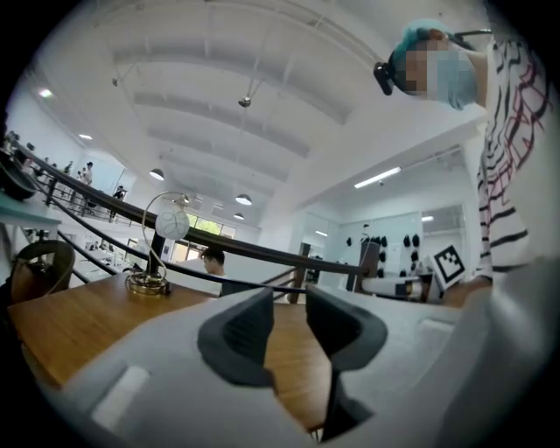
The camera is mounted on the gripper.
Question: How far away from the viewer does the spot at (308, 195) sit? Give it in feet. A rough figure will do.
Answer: Roughly 10 feet.

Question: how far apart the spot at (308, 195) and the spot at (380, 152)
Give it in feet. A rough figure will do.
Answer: Roughly 6 feet.

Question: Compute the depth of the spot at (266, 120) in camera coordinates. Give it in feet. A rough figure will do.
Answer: Roughly 9 feet.

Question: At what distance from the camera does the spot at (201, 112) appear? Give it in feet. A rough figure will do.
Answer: Roughly 9 feet.

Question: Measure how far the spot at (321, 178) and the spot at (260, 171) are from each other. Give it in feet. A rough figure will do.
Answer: Roughly 9 feet.

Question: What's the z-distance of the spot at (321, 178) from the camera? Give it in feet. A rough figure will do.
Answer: Roughly 9 feet.

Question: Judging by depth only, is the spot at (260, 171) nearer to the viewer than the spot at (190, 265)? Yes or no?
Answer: No.

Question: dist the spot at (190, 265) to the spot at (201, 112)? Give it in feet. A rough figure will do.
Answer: Roughly 13 feet.

